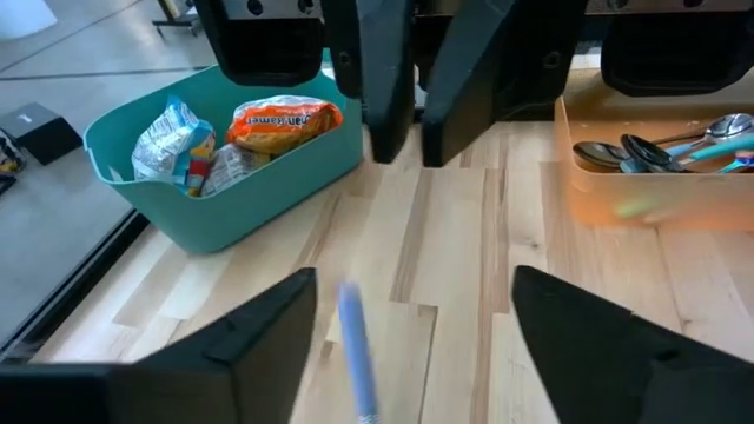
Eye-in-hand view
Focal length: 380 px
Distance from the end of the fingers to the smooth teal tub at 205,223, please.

31.3 cm

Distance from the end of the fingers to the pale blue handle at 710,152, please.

42.1 cm

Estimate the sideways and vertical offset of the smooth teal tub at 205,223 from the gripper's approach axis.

left: 17.9 cm, then down: 7.7 cm

